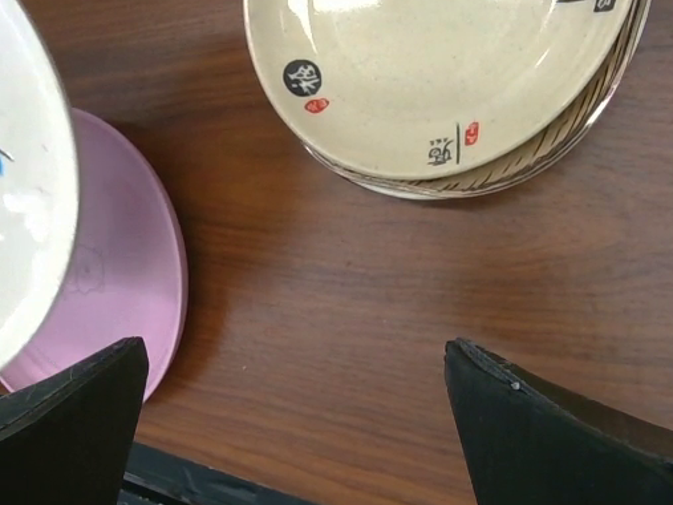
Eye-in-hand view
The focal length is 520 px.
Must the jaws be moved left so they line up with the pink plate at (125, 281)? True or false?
True.
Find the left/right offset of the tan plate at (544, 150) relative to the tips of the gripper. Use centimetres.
9.5 cm to the right.
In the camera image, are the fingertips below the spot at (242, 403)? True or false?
False.
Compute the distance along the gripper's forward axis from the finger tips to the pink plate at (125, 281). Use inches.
Approx. 5.2 in.
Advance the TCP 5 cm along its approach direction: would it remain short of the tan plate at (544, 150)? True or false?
True.
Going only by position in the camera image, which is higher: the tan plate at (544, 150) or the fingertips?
The tan plate at (544, 150).
